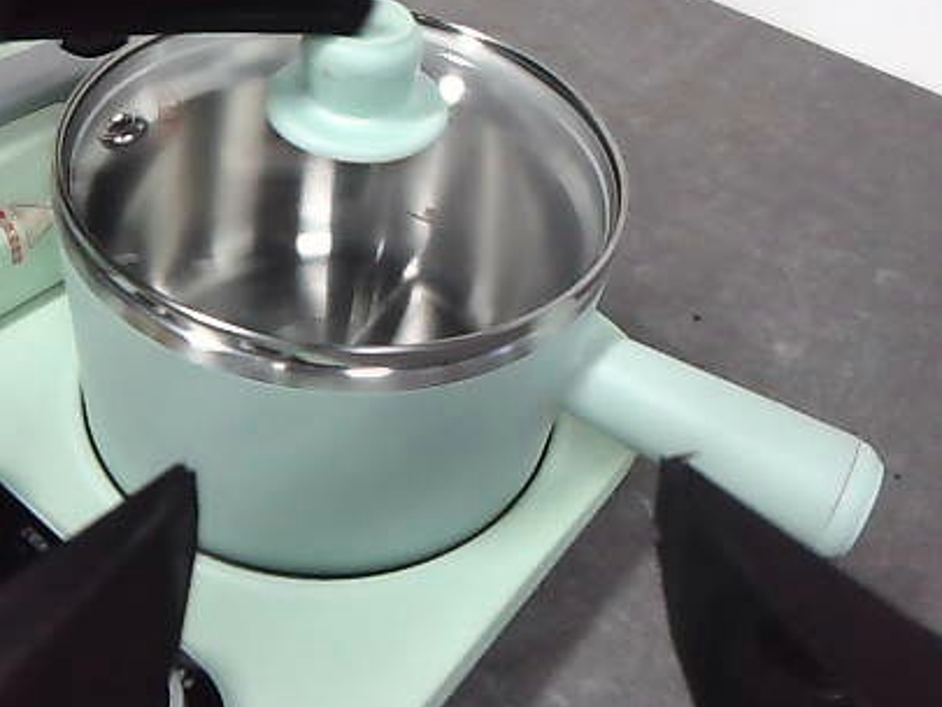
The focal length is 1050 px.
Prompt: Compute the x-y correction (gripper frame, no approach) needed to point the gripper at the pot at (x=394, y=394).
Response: 0.8 cm left and 4.9 cm down.

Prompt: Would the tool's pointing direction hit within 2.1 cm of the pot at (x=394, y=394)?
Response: No.

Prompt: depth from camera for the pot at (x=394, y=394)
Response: About 24.5 cm.

